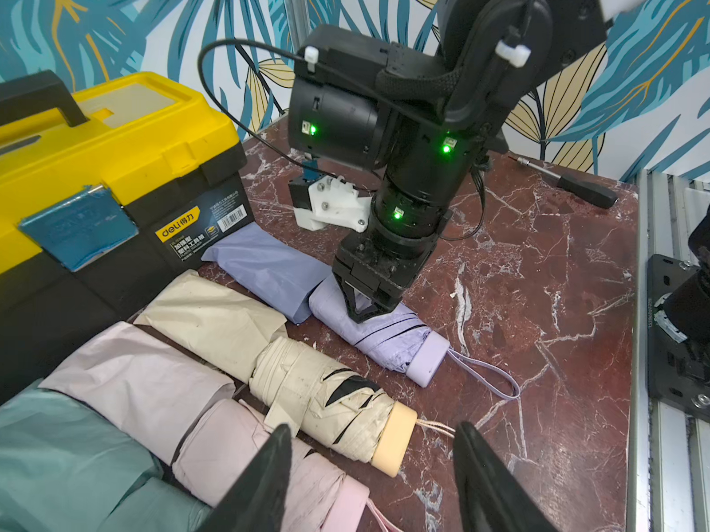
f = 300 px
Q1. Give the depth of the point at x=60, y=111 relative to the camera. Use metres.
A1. 0.304

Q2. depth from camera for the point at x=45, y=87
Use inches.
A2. 11.0

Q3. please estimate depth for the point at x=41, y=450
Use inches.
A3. 10.5

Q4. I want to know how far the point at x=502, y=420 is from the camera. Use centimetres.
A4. 28.4

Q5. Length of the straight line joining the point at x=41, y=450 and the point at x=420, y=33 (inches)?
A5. 29.5

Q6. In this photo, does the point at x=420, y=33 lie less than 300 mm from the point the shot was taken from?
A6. No

